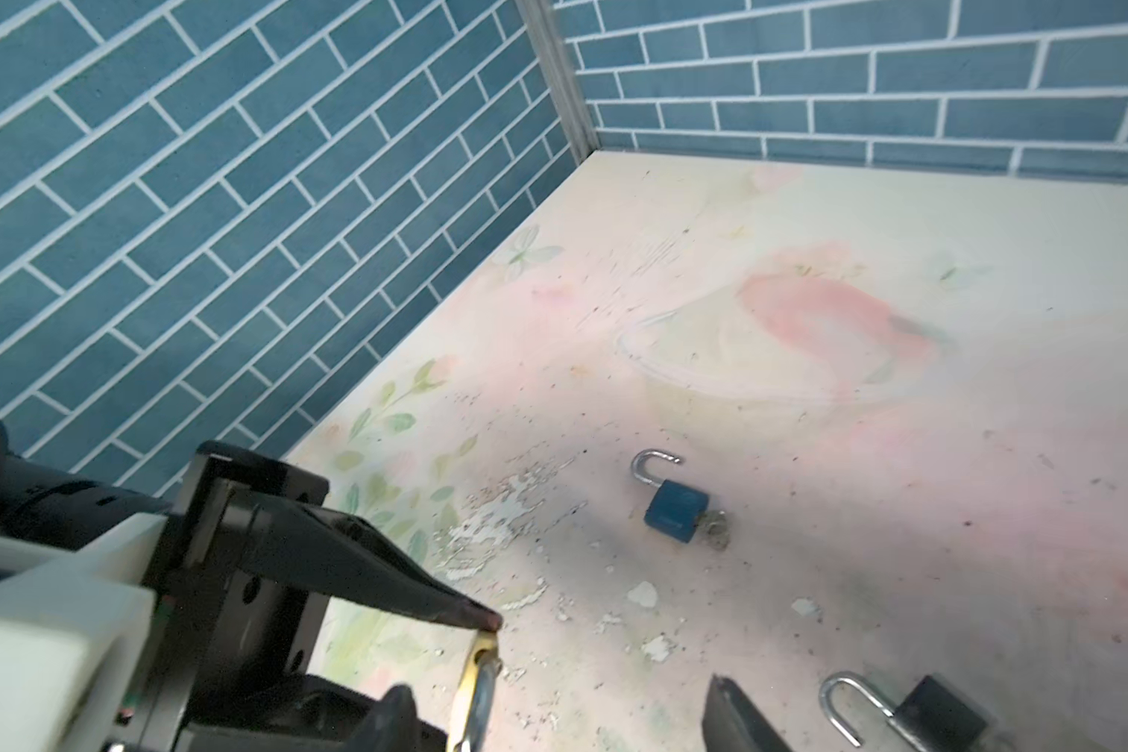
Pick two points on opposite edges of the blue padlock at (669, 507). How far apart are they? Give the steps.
Actual span: about 4.3 cm
Endpoints: (647, 524), (696, 489)
Span in pixels = sqrt((696 - 647)^2 + (524 - 489)^2) = 60 px
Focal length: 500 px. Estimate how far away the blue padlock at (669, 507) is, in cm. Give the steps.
Distance = focal length * actual span / span in pixels = 500 * 4.3 / 60 = 35.8 cm
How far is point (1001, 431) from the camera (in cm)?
32.2
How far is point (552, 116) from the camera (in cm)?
79.2
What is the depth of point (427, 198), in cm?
71.3
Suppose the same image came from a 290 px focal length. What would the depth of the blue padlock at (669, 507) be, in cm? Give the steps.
Distance = focal length * actual span / span in pixels = 290 * 4.3 / 60 = 20.8 cm
